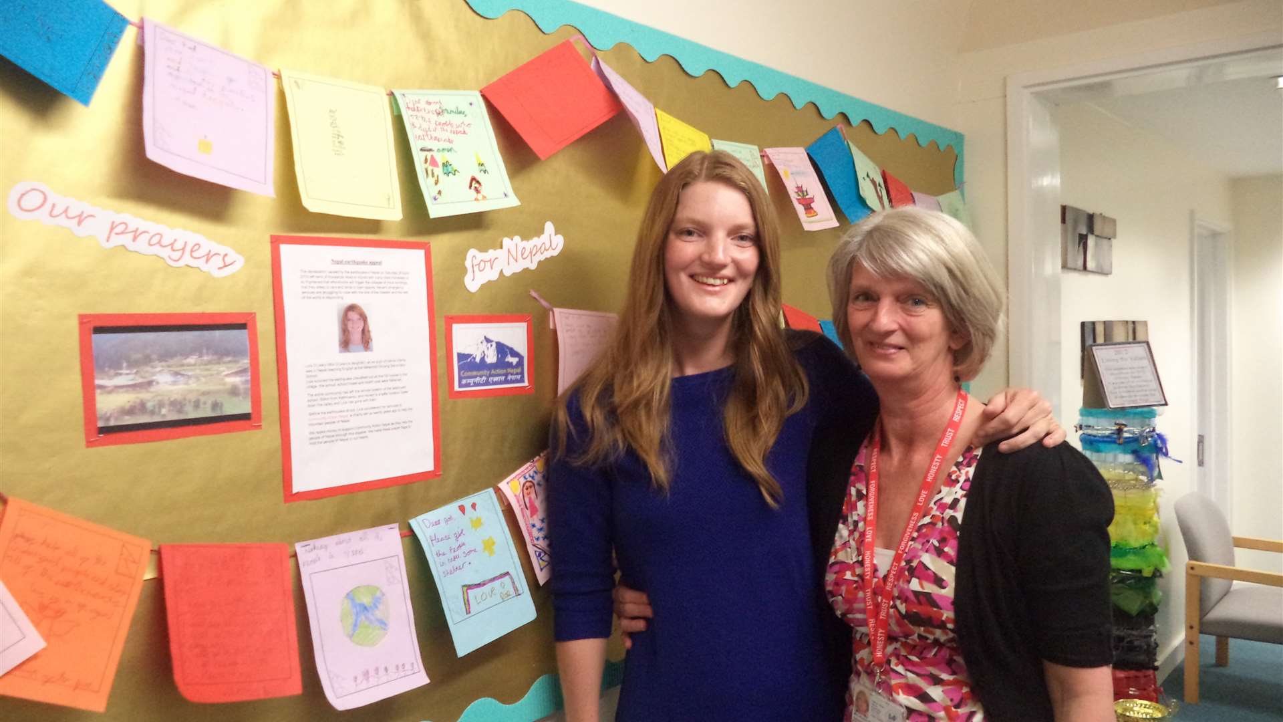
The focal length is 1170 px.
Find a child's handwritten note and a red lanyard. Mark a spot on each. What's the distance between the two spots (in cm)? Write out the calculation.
Child's handwritten note: at (361, 616), depth ≈ 158.6 cm
Red lanyard: at (910, 528), depth ≈ 155.7 cm
Gap across the image ≈ 75.1 cm
Depth gap = 158.6 - 155.7 = 2.9 cm
Straight-line distance = sqrt(gap across the image^2 + depth gap^2) = sqrt(75.1^2 + 2.9^2) = 75.2 cm
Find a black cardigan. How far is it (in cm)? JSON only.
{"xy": [1004, 569], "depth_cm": 147.7}
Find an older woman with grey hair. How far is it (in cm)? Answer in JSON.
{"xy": [959, 509], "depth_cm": 151.7}
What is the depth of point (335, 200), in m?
1.53
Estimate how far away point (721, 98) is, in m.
2.25
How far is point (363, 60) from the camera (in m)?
1.59
